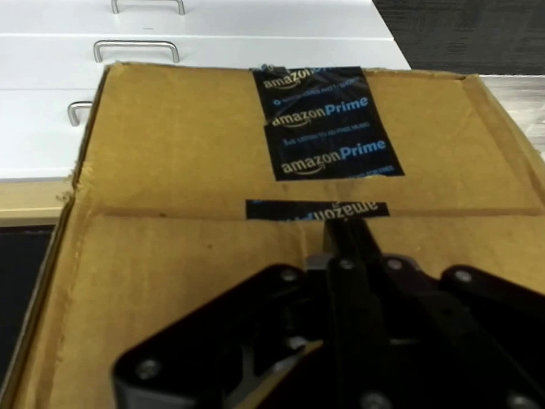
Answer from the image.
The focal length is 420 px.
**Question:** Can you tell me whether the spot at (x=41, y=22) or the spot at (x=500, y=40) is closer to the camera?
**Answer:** the spot at (x=41, y=22)

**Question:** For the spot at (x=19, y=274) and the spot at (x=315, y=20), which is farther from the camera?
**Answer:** the spot at (x=315, y=20)

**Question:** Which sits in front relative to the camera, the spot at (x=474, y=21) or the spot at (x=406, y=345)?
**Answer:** the spot at (x=406, y=345)

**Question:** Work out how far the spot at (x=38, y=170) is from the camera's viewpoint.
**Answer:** 42.2 cm

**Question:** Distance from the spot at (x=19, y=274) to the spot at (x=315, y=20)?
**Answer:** 57.7 cm

